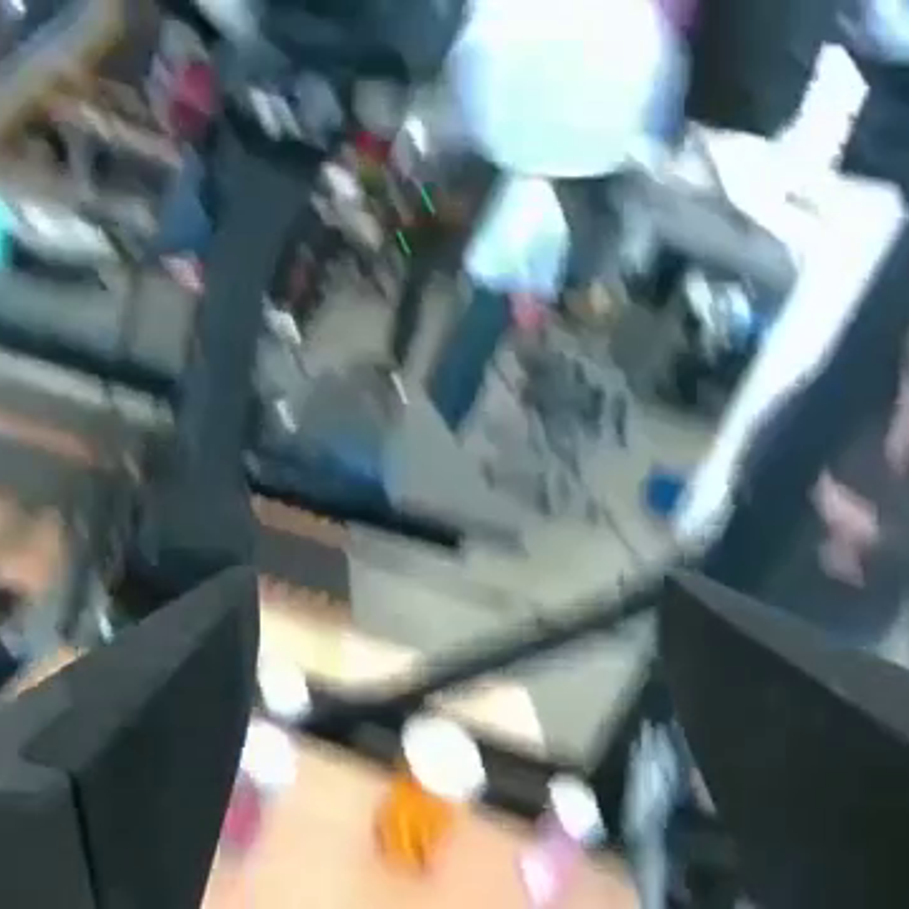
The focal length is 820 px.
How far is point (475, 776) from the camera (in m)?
0.456
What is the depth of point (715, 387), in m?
3.810
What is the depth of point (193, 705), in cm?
8.1
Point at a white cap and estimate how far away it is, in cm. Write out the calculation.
Location: (440, 746)
Opposite edges: (443, 720), (443, 796)
Apparent size = 796 - 720 = 76 px
True size ≈ 4.4 cm
Distance from the camera = focal length × true size / apparent size = 820 × 4.4 / 76 = 47.5 cm
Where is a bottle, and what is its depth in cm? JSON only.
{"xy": [569, 824], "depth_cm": 46.6}
